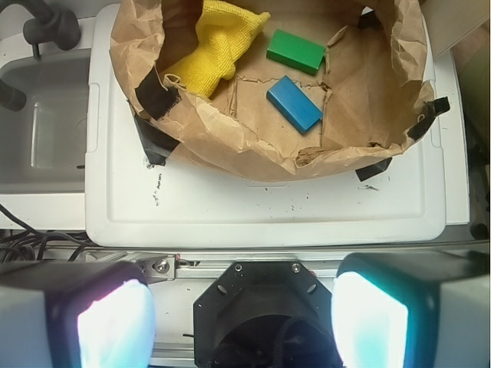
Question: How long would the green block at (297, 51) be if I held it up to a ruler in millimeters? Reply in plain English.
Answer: About 62 mm.

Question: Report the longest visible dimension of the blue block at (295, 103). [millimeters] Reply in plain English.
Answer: close to 62 mm

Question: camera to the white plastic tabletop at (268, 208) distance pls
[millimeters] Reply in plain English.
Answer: 278 mm.

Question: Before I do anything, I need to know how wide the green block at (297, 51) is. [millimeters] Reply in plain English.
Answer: Roughly 33 mm.

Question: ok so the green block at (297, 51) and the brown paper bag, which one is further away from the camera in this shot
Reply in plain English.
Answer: The green block lies farther out.

